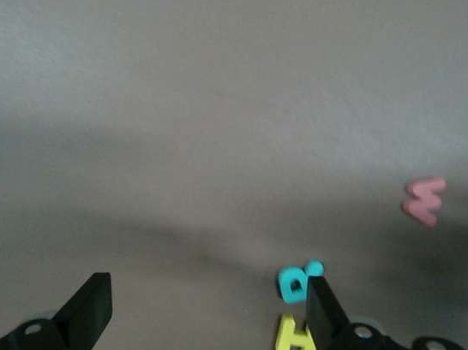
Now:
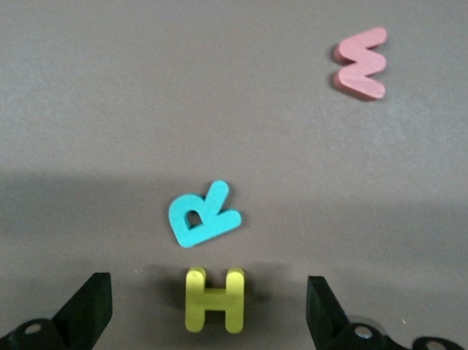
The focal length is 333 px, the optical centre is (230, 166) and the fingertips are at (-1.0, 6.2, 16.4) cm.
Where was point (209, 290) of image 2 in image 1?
[296, 332]
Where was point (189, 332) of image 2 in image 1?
out of view
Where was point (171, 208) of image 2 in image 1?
[283, 276]
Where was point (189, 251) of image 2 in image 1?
[290, 306]
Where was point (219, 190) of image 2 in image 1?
[314, 266]
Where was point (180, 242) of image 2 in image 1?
[285, 300]
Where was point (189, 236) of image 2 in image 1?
[291, 296]
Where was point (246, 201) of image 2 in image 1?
[331, 275]
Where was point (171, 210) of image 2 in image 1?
[283, 278]
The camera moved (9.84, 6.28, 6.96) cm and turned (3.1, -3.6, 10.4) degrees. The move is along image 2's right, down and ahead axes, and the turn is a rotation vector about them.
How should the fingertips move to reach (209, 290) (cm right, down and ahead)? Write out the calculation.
Match in image 1: (296, 332)
Lens distortion: small
With the camera's turn undone = (296, 332) rotated by (-3.1, 3.6, -10.4) degrees = (352, 341)
Disparity in x = 352 − 209 = 143 px
Pixels from centre = 352 − 230 = 122 px
Depth = (focal length × move right − pixels from centre × move ahead) / disparity = (333 × 9.84 − 122 × 6.96) / 143 = (3276.72 − 849.12) / 143 = 2427.6 / 143 = 17.0 cm
Right of the camera = (x − centre x) × depth / focal length = (209 − 230) × 17.0 / 333 = -1.1 cm
Down from the camera = (y − centre y) × depth / focal length = (290 − 166) × 17.0 / 333 = 6.3 cm
Offset = (right, down, depth) − fingertips = (-1.1, 6.3, 17.0) − (-1.0, 6.2, 16.4) = (-0.1, 0.1, 0.6) cm
Would the fingertips close on that exact spot? maybe
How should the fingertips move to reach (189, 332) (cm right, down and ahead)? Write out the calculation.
Match in image 1: out of view, so can't triangulate
Depth by eye ≈ 17.4 cm
Right of the camera = (x − centre x) × depth / focal length = (189 − 230) × 17.4 / 333 = -2.1 cm
Down from the camera = (y − centre y) × depth / focal length = (332 − 166) × 17.4 / 333 = 8.7 cm
Offset = (right, down, depth) − fingertips = (-2.1, 8.7, 17.4) − (-1.0, 6.2, 16.4) = (-1.1, 2.5, 1.0) cm
Would the fingertips close on that exact spot? no
